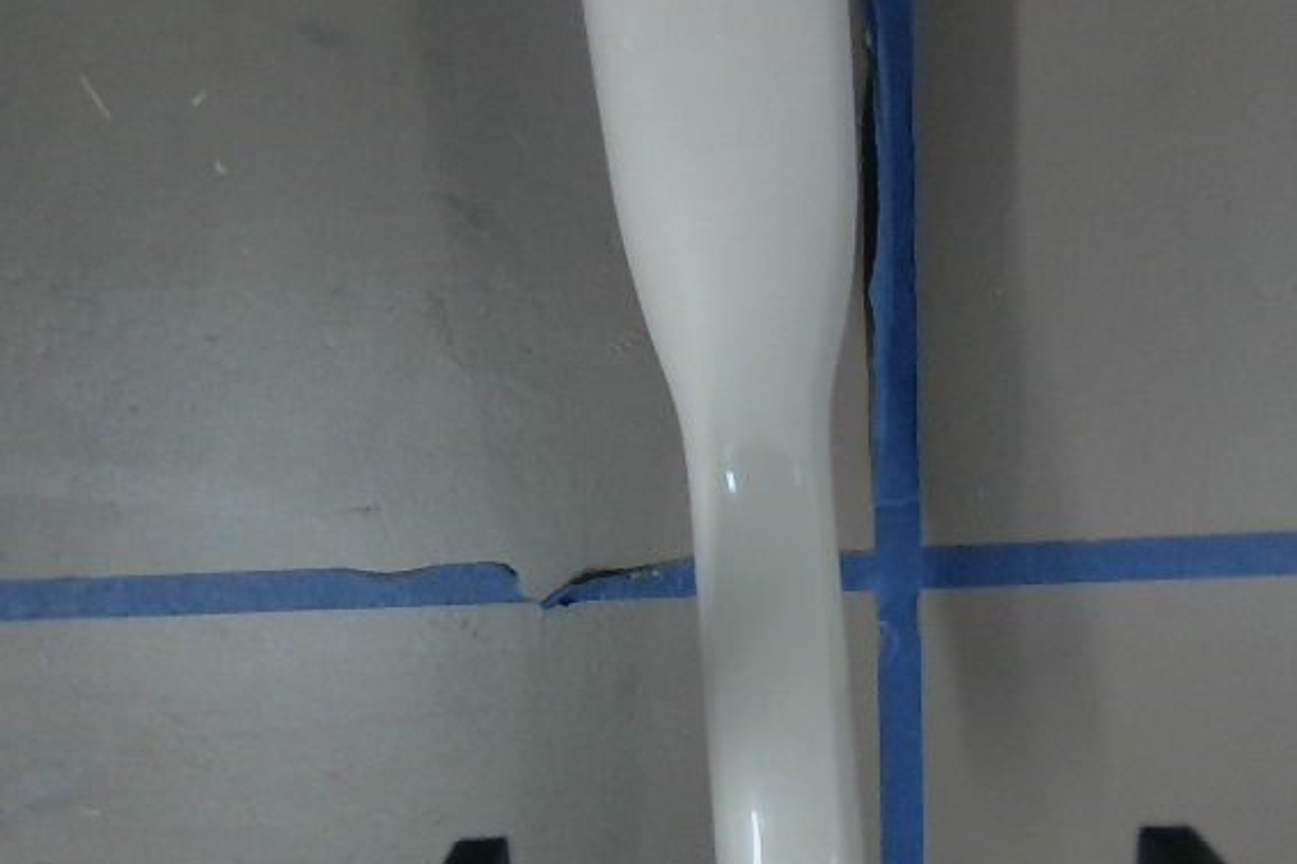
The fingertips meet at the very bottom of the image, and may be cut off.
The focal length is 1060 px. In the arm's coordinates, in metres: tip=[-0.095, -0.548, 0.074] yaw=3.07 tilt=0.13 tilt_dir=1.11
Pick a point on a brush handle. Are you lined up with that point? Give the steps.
Brush handle: at (716, 21)
Spot straight below the gripper: (816, 847)
Offset right in the image ≈ -0.013 m
Offset up in the image ≈ 0.122 m
Image right, in the arm's axes = (cos(yaw), sin(yaw)) = (cos(3.07), sin(3.07)) = (-0.997, 0.072)
Image up, in the arm's axes = (-sin(yaw), cos(yaw)) = (-0.072, -0.997)
Move = offset right × image right + offset up × image up = -0.013 × (-0.997, 0.072) + 0.122 × (-0.072, -0.997) = (0.004, -0.123) m
Target = tip + move = (-0.095, -0.548) + (0.004, -0.123) = (-0.091, -0.671) m
Distance to move = √(0.004² + (-0.123)²) = 0.123 m
Lined up (within 0.02 m)? 0.123 ≥ 0.02, so no
